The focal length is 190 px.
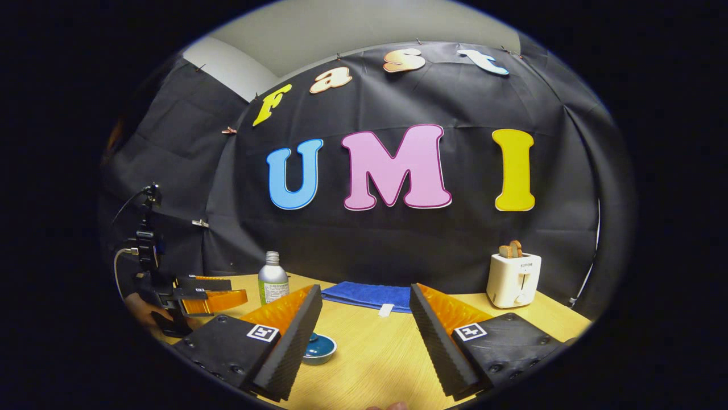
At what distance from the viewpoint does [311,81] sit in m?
0.893

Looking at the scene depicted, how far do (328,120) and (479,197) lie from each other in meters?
0.735

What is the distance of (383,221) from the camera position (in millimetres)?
630

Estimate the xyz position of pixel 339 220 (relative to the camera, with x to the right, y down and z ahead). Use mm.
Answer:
(-104, 45, 698)

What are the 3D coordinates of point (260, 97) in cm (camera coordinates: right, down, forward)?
(-99.2, -118.9, 116.9)

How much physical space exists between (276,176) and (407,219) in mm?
677

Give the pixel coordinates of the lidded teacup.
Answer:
(318, 347)

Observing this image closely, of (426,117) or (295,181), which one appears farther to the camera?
(295,181)

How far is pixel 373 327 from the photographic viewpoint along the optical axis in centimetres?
36.1

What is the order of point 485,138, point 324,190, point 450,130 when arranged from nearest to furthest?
point 485,138 < point 450,130 < point 324,190

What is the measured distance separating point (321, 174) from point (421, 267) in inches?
22.23

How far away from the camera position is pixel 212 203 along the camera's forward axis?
0.968 meters

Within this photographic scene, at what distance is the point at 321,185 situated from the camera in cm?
72.9

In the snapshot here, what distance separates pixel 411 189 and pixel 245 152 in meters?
1.135

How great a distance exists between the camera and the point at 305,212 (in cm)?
76.0

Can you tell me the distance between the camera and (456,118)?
51.9 cm

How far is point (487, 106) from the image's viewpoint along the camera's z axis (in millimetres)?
454

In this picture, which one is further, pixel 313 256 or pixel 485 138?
pixel 313 256
